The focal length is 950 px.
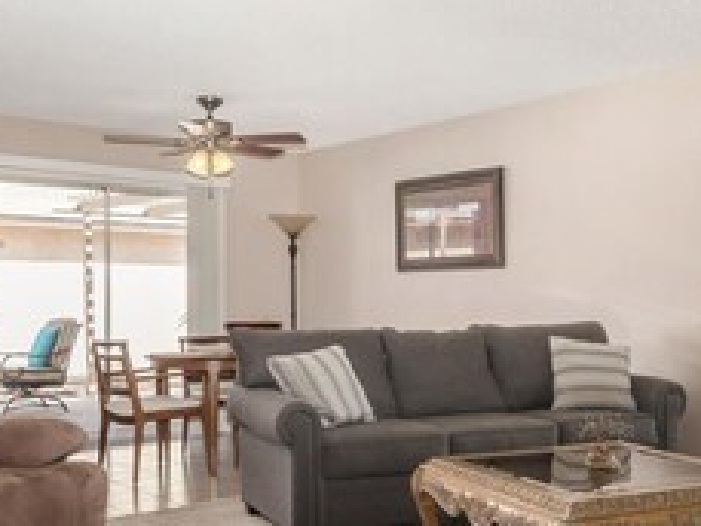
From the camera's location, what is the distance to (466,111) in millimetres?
6808

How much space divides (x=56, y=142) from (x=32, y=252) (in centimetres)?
121

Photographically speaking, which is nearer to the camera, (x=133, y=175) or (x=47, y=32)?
(x=47, y=32)

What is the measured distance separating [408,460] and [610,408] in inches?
51.6

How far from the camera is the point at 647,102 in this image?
5658 mm

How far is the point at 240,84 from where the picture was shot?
6000 mm

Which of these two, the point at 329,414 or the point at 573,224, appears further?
the point at 573,224

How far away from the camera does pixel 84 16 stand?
184 inches

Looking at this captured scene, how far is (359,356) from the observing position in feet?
16.0

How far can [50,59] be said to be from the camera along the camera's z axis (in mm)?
5474

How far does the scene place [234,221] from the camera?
815 cm

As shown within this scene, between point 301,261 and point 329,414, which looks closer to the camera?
point 329,414

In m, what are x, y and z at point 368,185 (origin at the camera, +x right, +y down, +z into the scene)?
(0.16, -0.62, 7.79)

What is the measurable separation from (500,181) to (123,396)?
2893 millimetres

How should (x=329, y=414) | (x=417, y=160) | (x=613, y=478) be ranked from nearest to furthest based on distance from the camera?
(x=613, y=478), (x=329, y=414), (x=417, y=160)

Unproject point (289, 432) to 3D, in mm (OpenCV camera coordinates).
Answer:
(-251, 716, 3961)

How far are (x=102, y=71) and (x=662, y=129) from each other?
10.8 ft

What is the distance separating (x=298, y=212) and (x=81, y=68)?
307cm

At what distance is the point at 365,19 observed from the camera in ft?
15.3

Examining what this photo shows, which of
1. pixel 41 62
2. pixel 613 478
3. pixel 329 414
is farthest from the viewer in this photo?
pixel 41 62

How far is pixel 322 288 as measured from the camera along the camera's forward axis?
8217mm

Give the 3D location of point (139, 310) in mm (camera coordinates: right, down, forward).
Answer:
(-1811, 426, 8305)

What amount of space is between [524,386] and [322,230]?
3.46 metres
